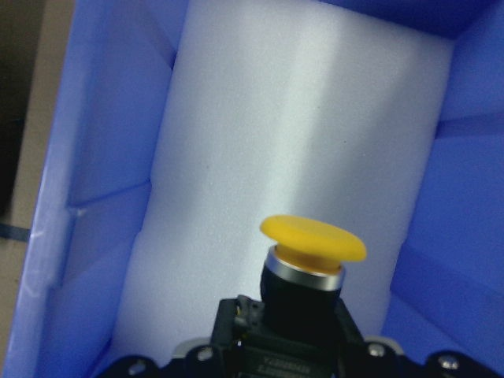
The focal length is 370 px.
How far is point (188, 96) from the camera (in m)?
0.233
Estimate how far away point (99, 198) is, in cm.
15.7
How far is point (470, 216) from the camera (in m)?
0.191
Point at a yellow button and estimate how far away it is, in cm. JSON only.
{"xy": [313, 246], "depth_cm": 14.0}
